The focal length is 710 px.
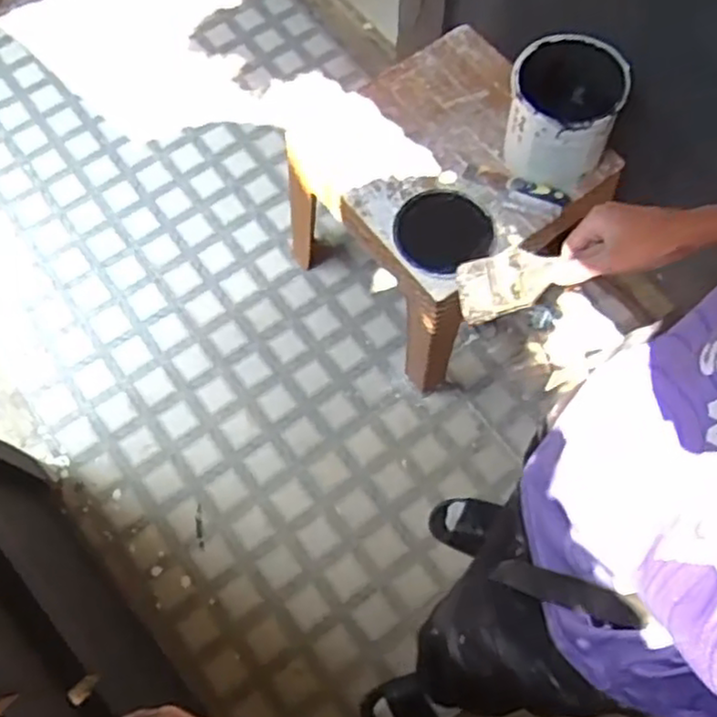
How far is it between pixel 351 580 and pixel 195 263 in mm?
879

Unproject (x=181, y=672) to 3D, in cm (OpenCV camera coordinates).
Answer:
(-35.5, 62.9, 142.6)

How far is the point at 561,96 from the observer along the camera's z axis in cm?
124.2

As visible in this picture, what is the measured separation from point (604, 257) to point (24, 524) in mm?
1198

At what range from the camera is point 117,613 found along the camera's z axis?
4.753 ft

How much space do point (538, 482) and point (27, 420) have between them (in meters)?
1.381

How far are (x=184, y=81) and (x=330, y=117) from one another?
1.807 ft

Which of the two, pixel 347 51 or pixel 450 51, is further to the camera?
pixel 347 51

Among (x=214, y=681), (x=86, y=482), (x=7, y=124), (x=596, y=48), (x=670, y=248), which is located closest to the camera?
(x=670, y=248)

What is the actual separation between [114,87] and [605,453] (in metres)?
1.978

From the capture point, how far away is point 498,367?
66.71 inches

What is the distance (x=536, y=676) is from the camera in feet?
2.112

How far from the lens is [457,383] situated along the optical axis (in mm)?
1688

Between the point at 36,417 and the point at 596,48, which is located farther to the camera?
the point at 36,417

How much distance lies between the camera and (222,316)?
1760 mm

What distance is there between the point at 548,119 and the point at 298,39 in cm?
124.3

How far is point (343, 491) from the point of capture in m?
1.587

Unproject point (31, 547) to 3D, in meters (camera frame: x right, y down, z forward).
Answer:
(-0.636, 0.368, 1.386)

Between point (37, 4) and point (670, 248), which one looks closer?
point (670, 248)

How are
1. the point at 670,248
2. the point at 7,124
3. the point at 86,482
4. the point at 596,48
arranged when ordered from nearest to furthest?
the point at 670,248 → the point at 596,48 → the point at 86,482 → the point at 7,124

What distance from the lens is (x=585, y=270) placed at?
70.5cm

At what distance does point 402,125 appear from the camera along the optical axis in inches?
55.54

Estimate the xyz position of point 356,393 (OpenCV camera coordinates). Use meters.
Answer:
(-0.005, 0.083, 1.683)
